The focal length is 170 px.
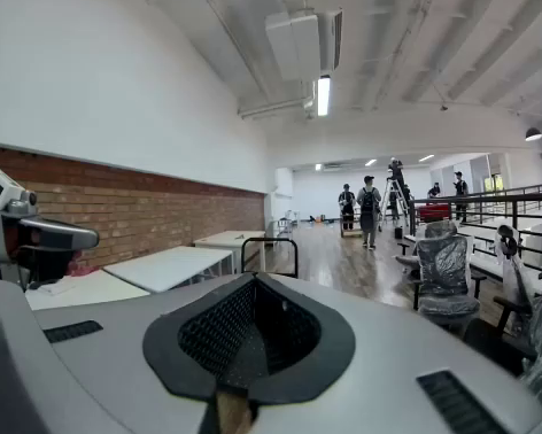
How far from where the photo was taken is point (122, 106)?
0.79 m

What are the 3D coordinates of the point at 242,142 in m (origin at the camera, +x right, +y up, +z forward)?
(-0.489, 1.317, 2.873)

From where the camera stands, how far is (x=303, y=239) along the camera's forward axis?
17.415 feet

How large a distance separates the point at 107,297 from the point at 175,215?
1098mm

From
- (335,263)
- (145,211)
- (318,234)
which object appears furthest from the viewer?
(318,234)

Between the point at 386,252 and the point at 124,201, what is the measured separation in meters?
4.25

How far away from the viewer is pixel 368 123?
373.6 centimetres

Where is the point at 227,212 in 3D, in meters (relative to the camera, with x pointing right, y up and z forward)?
(-0.662, 0.054, 2.628)

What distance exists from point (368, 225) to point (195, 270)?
3.53 meters

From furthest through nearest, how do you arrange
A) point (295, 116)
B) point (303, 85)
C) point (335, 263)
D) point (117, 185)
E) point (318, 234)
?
1. point (318, 234)
2. point (295, 116)
3. point (335, 263)
4. point (303, 85)
5. point (117, 185)

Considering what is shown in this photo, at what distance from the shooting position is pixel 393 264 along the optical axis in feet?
8.67

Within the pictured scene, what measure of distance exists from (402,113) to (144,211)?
18.318 ft

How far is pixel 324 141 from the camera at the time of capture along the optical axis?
407.2 cm

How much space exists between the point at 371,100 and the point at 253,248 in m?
4.41

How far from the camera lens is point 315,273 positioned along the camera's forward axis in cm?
273.0

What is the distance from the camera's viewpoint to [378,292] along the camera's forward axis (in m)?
1.92

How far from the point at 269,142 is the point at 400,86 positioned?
3.51 m

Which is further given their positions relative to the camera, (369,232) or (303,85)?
(369,232)

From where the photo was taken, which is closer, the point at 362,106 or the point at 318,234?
the point at 362,106

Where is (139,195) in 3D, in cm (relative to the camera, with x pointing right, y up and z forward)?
(-104.4, 14.3, 115.1)

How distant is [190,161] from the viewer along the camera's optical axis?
1563mm

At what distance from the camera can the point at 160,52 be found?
963mm
